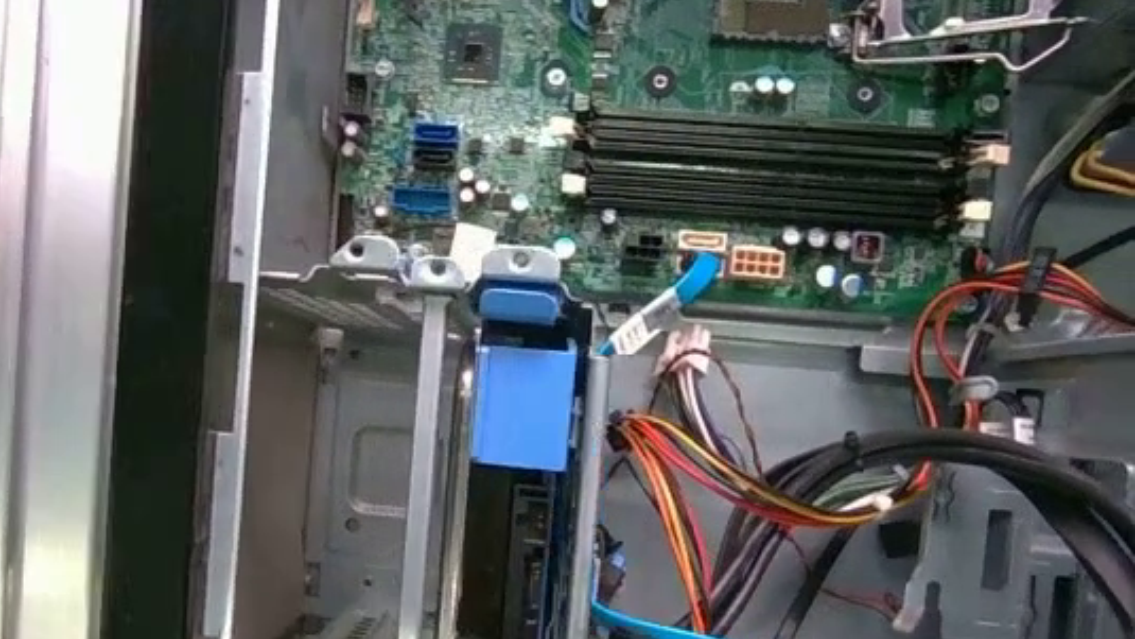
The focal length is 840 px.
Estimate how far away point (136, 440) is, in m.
0.175
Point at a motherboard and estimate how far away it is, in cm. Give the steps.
Position in the image: (629, 92)
Edge pixels: (345, 88), (1003, 122)
Size in pixels = sqrt((1003 - 345)^2 + (122 - 88)^2) = 659 px
Physical size ≈ 24.5 cm
Depth = focal length * physical size / size in pixels = 840 * 24.5 / 659 = 31.2 cm
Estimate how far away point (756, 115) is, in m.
0.313
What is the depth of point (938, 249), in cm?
31.0
